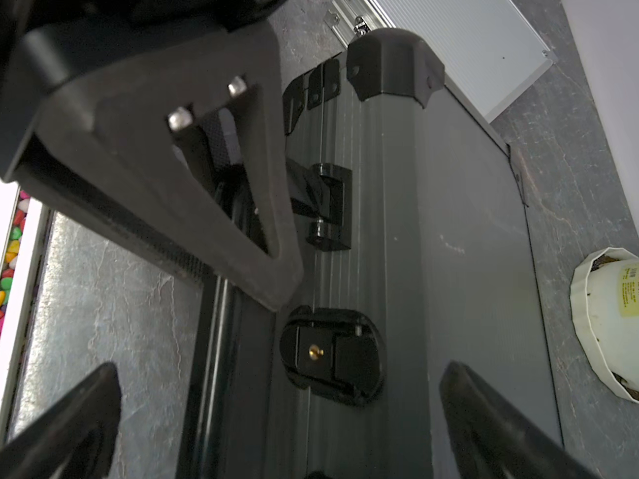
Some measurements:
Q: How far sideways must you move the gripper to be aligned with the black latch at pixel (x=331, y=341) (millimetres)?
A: Right by 19 mm
